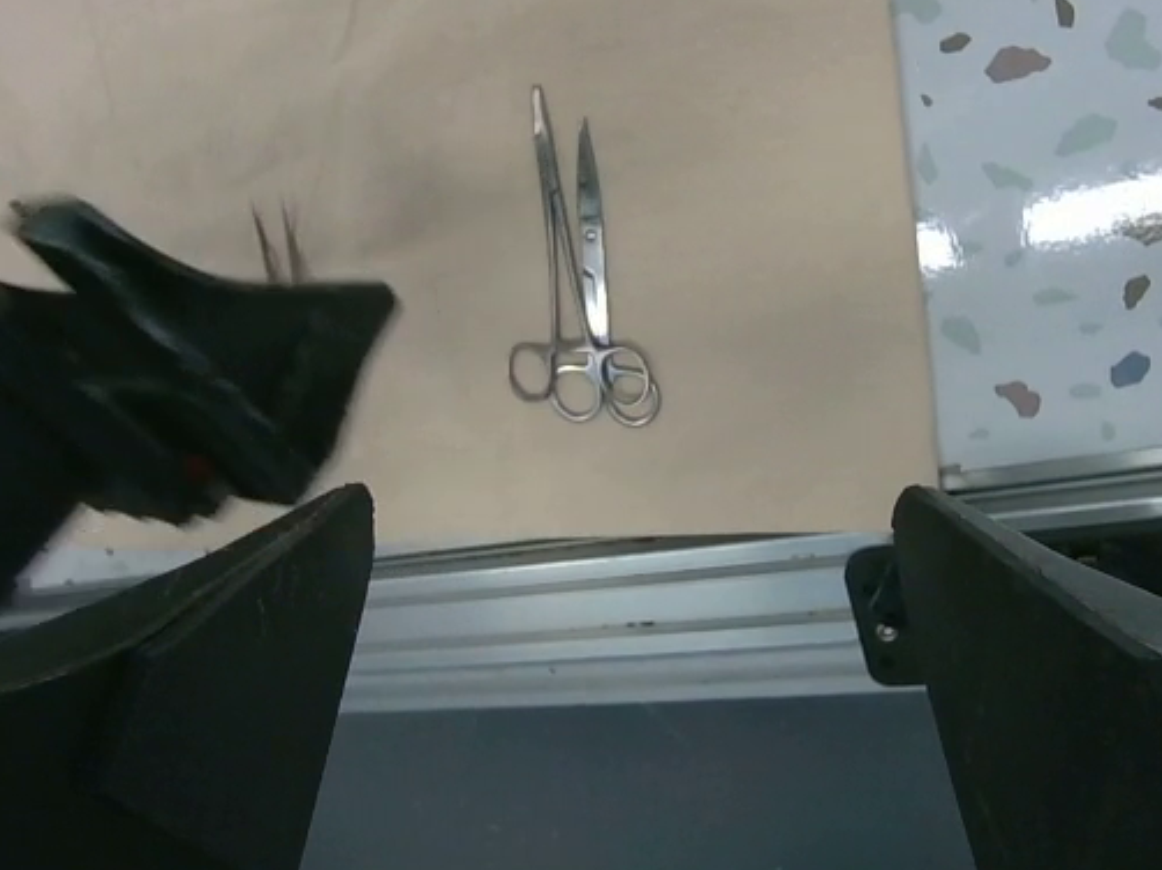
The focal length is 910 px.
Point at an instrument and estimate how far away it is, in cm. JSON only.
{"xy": [593, 373], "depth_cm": 41.2}
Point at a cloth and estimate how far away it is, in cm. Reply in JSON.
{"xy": [184, 26], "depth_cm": 40.5}
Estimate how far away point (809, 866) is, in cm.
49.0
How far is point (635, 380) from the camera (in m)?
0.408
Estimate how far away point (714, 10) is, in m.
0.338
